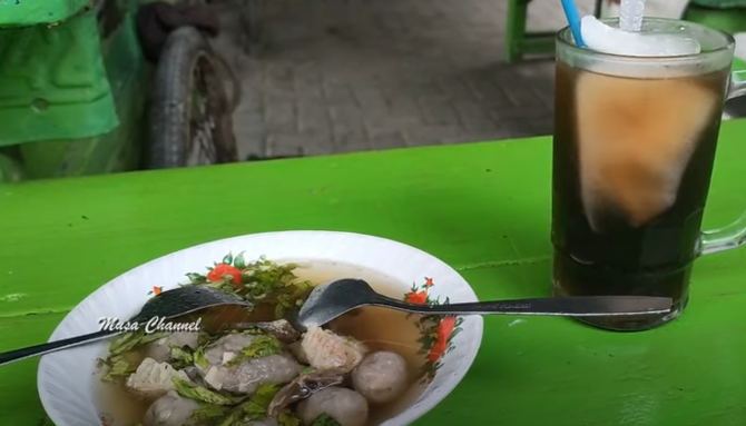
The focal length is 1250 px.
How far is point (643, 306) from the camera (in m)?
0.584
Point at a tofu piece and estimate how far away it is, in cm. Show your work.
Pixel: (332, 350)
Endpoints: (301, 342), (362, 359)
Size in the image = sqrt((362 - 301)^2 + (359 - 342)^2) = 63 px
Real size ≈ 3.0 cm
Distance from the camera = focal length * real size / size in the image = 1250 * 3.0 / 63 = 59.5 cm
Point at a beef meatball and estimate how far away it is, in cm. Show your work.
Pixel: (381, 377)
Endpoints: (355, 389), (405, 364)
Size in the image = sqrt((405 - 355)^2 + (389 - 364)^2) = 56 px
Real size ≈ 2.6 cm
Distance from the camera = focal length * real size / size in the image = 1250 * 2.6 / 56 = 58.0 cm
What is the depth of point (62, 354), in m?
0.584
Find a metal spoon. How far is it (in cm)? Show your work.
Pixel: (365, 295)
Endpoints: (292, 315), (669, 305)
Size in the image = sqrt((669 - 292)^2 + (315 - 305)^2) = 377 px
Real size ≈ 18.4 cm
Distance from the camera = focal length * real size / size in the image = 1250 * 18.4 / 377 = 61.0 cm
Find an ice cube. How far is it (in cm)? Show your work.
Pixel: (637, 142)
Endpoints: (596, 231), (666, 79)
Size in the image = sqrt((666 - 596)^2 + (231 - 79)^2) = 167 px
Real size ≈ 7.9 cm
Distance from the camera = focal length * real size / size in the image = 1250 * 7.9 / 167 = 59.1 cm
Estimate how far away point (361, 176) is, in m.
0.813
